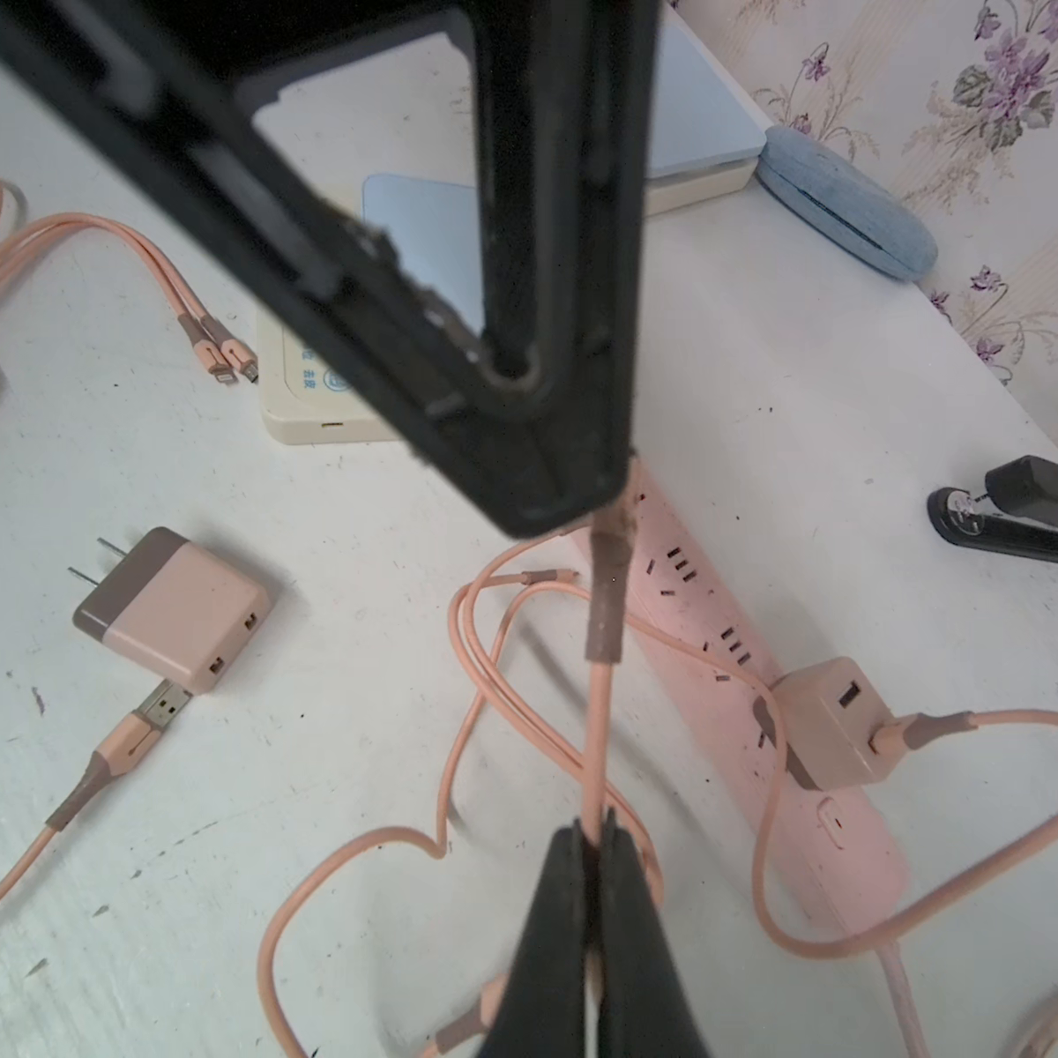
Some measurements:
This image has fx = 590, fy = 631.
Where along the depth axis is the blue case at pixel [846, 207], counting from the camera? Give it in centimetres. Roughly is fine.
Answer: 44 centimetres.
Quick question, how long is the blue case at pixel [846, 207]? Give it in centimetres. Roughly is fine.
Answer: 15 centimetres.
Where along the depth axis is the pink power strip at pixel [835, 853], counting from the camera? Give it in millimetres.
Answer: 245 millimetres.
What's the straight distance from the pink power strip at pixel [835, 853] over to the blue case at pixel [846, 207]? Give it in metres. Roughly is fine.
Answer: 0.41 metres.
